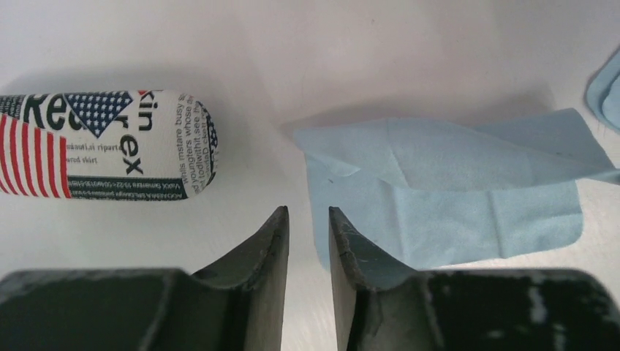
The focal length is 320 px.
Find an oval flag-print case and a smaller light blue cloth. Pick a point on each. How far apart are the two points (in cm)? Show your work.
Oval flag-print case: at (106, 145), depth ~ 16.0 cm
Smaller light blue cloth: at (603, 89), depth ~ 14.9 cm
Gap in the image plane ~ 24.5 cm
Depth gap = 16.0 - 14.9 = 1.1 cm
Distance = sqrt(gap in the image plane**2 + depth gap**2) = sqrt(24.5**2 + 1.1**2) = 24.5 cm
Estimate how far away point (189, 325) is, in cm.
4.1
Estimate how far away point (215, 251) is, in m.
0.197
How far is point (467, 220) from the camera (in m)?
0.167
